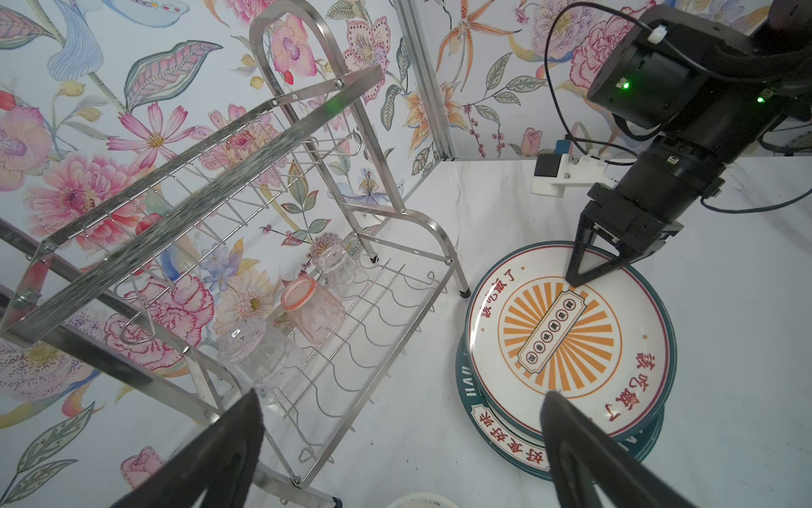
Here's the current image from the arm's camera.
**would 10 centimeters of forward travel leave the gripper short of the sunburst plate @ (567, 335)
Options: No | Yes**
Yes

**Work out how far left or right the sunburst plate is from the claw.
Options: 18 centimeters to the right | 18 centimeters to the left**
18 centimeters to the right

